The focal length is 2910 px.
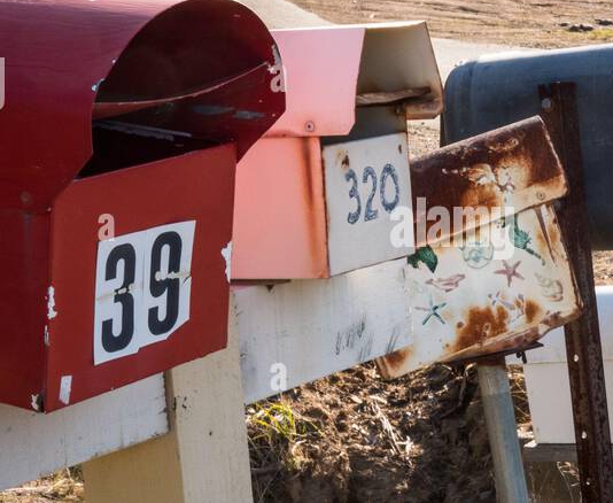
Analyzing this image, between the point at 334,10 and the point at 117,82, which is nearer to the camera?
the point at 117,82

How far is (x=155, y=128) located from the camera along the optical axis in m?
3.01

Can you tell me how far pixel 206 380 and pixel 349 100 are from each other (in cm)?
34

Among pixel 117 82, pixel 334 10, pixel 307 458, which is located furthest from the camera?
pixel 334 10

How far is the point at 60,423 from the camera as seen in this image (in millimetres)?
2738

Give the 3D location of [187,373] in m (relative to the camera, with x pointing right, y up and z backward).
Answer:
(-0.12, -0.13, -3.02)

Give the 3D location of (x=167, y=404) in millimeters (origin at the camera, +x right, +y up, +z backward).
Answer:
(-143, -157, -2988)

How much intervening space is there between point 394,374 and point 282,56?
81 centimetres

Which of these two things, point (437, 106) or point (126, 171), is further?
point (437, 106)

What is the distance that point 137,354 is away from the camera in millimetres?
2631

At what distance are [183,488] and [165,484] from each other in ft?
0.08

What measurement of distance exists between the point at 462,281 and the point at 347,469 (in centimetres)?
520

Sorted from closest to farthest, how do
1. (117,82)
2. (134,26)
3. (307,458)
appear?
(134,26) < (117,82) < (307,458)

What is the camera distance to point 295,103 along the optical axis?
125 inches

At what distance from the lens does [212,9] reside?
8.98 feet

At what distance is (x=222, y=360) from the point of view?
311 centimetres

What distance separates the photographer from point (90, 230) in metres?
2.48

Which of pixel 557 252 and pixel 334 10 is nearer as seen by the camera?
pixel 557 252

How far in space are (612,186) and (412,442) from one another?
188 inches

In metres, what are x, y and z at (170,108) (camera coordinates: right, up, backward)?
(-0.14, 0.15, -3.00)

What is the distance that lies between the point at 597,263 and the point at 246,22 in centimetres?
864

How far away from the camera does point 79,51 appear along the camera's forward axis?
8.06 ft

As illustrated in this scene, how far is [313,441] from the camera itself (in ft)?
29.7
